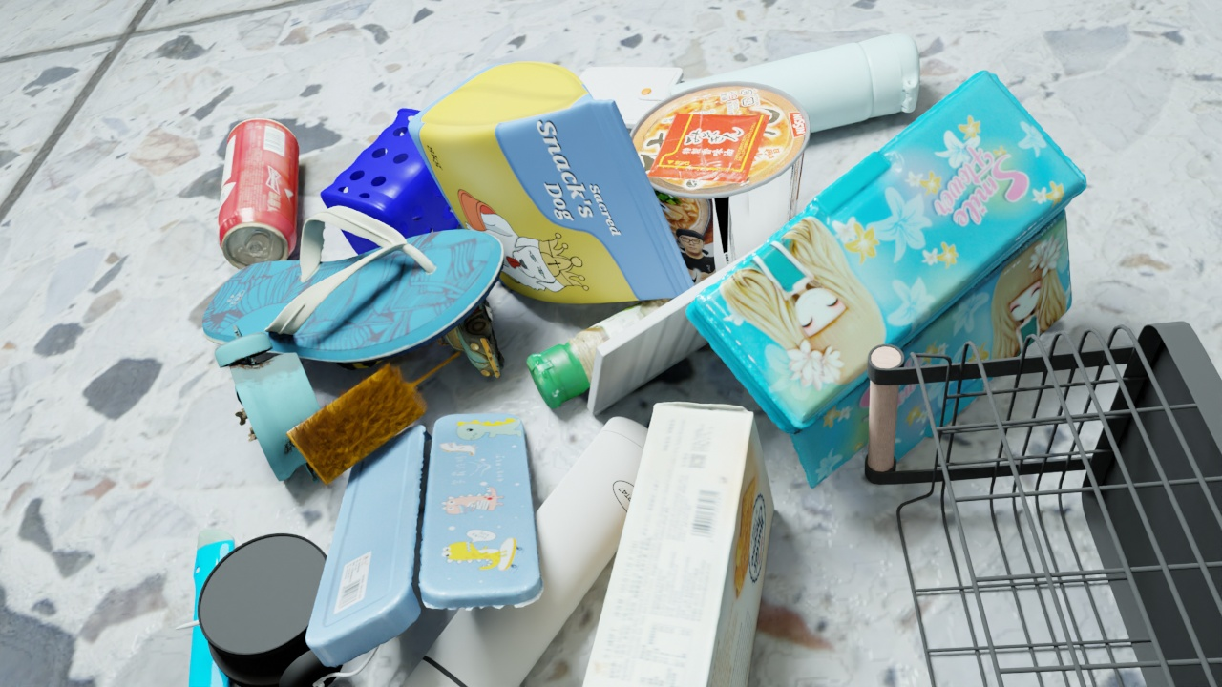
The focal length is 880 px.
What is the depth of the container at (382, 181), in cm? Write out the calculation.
Edges: (399, 109), (444, 230)
True span across the view ~ 11.2 cm
Apparent span = sqrt((444 - 399)**2 + (230 - 109)**2) = 129 px
Distance = focal length * true span / apparent span = 880 * 11.2 / 129 = 76.4 cm
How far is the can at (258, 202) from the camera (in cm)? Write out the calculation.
Edges: (259, 119), (257, 263)
True span across the view ~ 13.5 cm
Apparent span = sqrt((259 - 257)**2 + (263 - 119)**2) = 144 px
Distance = focal length * true span / apparent span = 880 * 13.5 / 144 = 82.5 cm
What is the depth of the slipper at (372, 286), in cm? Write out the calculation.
Edges: (203, 331), (502, 248)
True span across the view ~ 23.2 cm
Apparent span = sqrt((502 - 203)**2 + (331 - 248)**2) = 310 px
Distance = focal length * true span / apparent span = 880 * 23.2 / 310 = 65.9 cm
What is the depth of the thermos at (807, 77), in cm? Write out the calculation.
Edges: (673, 93), (914, 41)
True span across the view ~ 20.9 cm
Apparent span = sqrt((914 - 673)**2 + (93 - 41)**2) = 247 px
Distance = focal length * true span / apparent span = 880 * 20.9 / 247 = 74.5 cm
